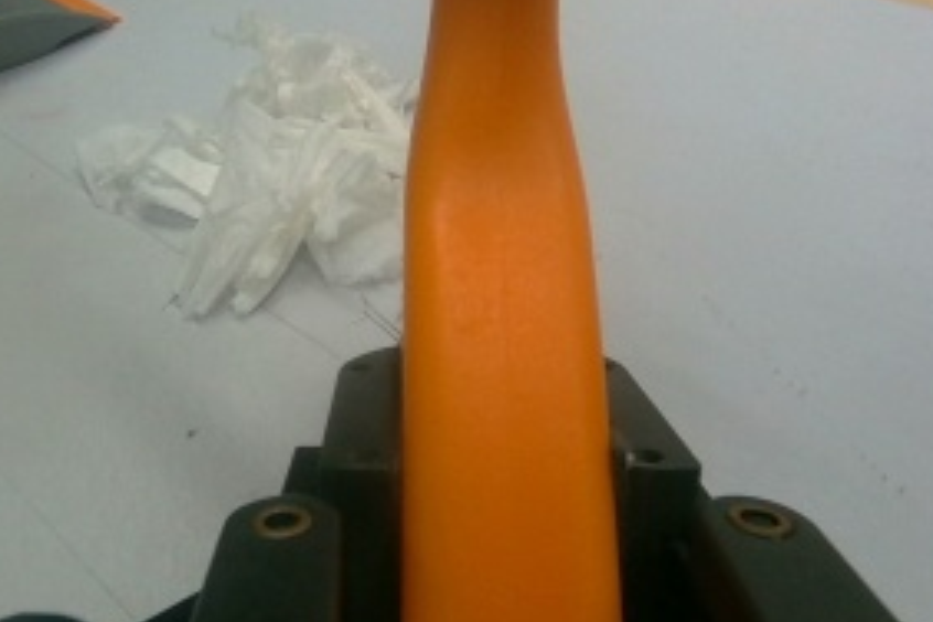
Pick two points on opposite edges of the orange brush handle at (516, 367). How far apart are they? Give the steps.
Real size ≈ 2.2 cm
Endpoints: (405, 367), (603, 367)
Apparent size = 603 - 405 = 198 px
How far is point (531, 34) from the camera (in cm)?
9.1
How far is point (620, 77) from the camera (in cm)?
30.6
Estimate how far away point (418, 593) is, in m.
0.073
